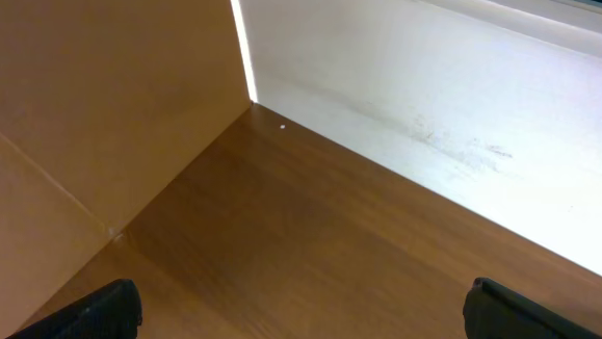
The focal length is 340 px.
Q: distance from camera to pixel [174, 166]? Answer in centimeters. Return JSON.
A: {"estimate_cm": 71.0}
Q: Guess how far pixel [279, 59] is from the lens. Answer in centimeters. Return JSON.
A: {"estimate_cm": 69.0}
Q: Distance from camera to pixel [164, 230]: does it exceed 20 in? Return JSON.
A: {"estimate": true}
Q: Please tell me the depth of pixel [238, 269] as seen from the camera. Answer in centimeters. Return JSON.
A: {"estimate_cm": 60.4}
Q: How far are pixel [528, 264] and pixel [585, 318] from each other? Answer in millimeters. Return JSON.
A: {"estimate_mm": 113}
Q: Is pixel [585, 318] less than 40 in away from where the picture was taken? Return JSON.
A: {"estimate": true}
